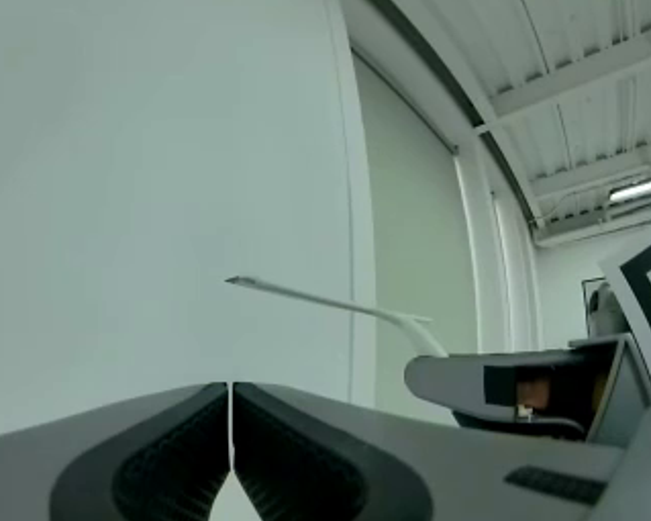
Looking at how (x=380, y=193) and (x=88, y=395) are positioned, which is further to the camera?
(x=380, y=193)

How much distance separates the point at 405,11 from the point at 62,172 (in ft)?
5.684

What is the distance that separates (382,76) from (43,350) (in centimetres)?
183.3

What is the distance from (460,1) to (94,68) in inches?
78.39

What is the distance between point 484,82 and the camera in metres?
2.093

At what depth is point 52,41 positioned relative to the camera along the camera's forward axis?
26.4 centimetres

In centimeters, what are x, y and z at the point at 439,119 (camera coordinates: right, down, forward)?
(81.7, -93.2, 203.3)

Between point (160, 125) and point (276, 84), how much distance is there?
32.9 centimetres

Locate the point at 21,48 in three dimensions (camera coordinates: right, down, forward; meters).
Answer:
(-0.400, -0.301, 0.229)

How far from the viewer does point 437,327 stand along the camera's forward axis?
145.4 centimetres

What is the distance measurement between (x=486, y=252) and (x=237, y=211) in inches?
79.42

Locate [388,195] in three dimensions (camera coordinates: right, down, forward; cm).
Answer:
(26.2, -26.1, 127.4)

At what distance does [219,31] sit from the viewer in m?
0.521

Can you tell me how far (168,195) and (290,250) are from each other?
245 mm

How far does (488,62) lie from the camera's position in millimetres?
1905

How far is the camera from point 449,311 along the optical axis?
5.294 ft

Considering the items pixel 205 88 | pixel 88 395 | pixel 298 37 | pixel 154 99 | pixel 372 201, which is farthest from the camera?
pixel 372 201

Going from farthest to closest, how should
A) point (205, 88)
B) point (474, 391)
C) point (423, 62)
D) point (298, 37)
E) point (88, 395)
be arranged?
1. point (423, 62)
2. point (298, 37)
3. point (205, 88)
4. point (88, 395)
5. point (474, 391)

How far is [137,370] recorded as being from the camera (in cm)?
32.8

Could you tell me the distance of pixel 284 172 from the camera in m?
0.585

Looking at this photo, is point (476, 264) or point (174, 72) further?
point (476, 264)

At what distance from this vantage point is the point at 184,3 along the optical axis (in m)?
0.461

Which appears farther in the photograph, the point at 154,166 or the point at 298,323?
the point at 298,323
